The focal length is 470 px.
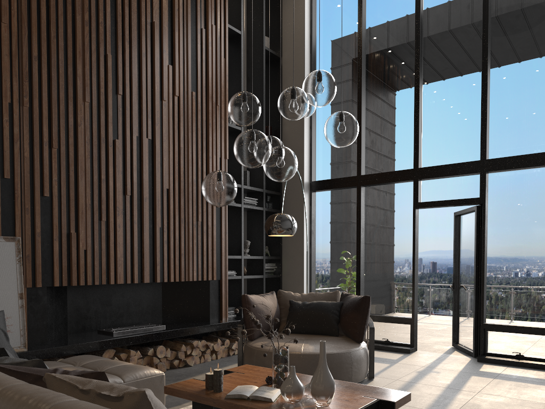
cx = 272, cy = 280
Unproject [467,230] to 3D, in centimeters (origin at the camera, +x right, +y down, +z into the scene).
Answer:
(267, -68, 640)

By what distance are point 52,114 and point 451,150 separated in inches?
188

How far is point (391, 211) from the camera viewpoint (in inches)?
263

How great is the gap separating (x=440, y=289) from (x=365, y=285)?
4.62m

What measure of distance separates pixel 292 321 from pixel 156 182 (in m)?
2.21

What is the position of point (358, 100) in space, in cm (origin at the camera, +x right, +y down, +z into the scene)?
(126, -264, 683)

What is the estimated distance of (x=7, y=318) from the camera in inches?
157

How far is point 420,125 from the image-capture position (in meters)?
6.35

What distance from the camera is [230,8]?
6750 millimetres

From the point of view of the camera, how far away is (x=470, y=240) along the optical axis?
627cm

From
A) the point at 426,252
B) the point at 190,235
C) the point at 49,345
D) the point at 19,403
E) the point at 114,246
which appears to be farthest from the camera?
the point at 426,252

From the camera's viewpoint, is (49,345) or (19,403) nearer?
(19,403)

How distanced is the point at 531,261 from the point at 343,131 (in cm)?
377

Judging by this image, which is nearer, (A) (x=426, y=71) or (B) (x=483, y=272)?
(B) (x=483, y=272)

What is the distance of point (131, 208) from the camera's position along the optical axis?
5.07m

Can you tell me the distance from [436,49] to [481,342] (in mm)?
3924

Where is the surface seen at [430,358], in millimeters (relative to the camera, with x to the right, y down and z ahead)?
(2036, 1006, 5990)

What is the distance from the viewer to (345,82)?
23.2 feet

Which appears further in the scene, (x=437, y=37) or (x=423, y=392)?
(x=437, y=37)

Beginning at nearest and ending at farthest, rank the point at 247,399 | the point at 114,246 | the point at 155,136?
the point at 247,399 → the point at 114,246 → the point at 155,136

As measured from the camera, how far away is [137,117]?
5.10 m

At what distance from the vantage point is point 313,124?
7.37 metres

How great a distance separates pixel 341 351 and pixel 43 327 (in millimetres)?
2827
